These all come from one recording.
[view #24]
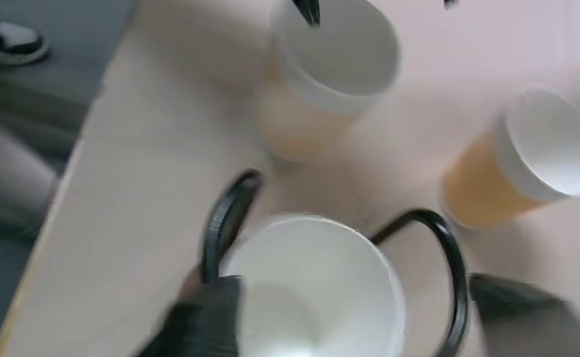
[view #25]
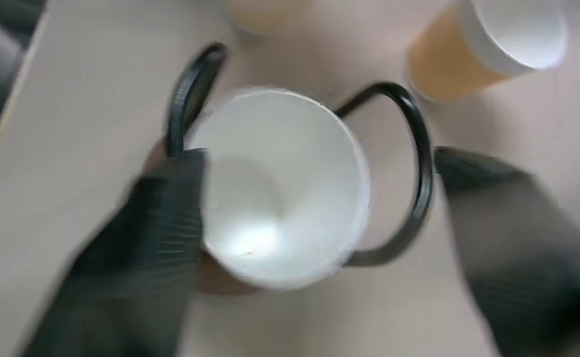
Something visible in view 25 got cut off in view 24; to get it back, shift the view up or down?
down
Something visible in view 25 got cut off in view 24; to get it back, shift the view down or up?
down
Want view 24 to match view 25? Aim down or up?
down
